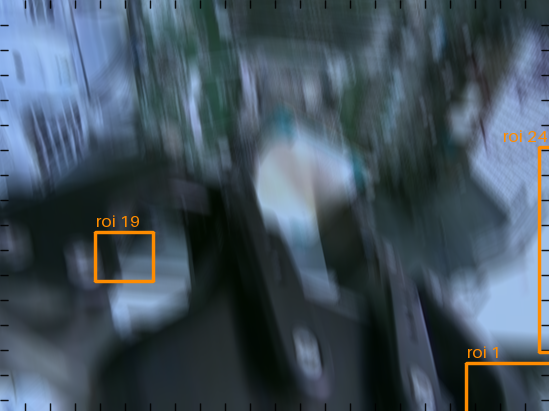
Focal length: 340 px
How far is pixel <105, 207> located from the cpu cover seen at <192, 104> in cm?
About 21.1 cm.

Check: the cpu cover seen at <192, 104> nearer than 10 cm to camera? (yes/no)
No.

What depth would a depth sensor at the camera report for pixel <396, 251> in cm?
About 29.2 cm.

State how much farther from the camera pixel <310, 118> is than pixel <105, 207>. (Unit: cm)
About 24.7 cm.

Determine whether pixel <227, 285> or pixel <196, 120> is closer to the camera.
Pixel <227, 285>.

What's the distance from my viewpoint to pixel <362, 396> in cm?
About 6.7 cm.

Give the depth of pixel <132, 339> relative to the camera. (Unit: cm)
About 5.9 cm.

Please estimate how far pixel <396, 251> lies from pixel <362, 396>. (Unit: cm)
About 24.2 cm.

